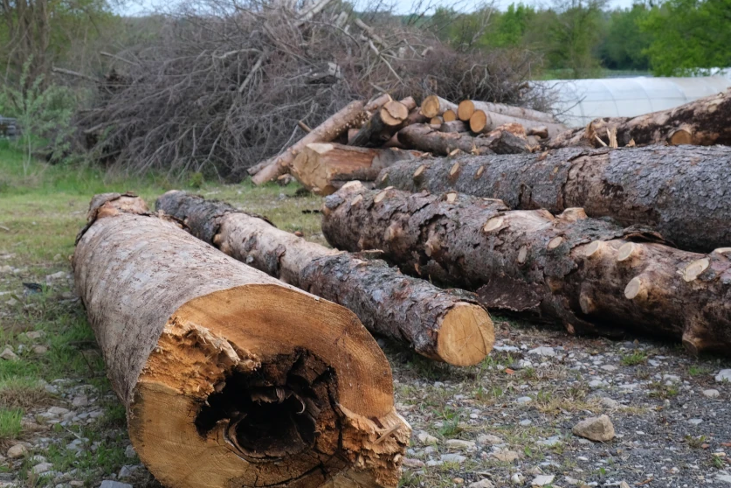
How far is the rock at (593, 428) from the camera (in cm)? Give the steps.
Endpoints: (573, 433), (613, 424)
Actual span ≈ 14.8 cm
Span in the image = √((613 − 573)² + (433 − 424)²) = 41 px
Focal length ≈ 1160 px
Depth = focal length × actual span ÷ span in the image = 1160 × 14.8 ÷ 41 = 418.7 cm
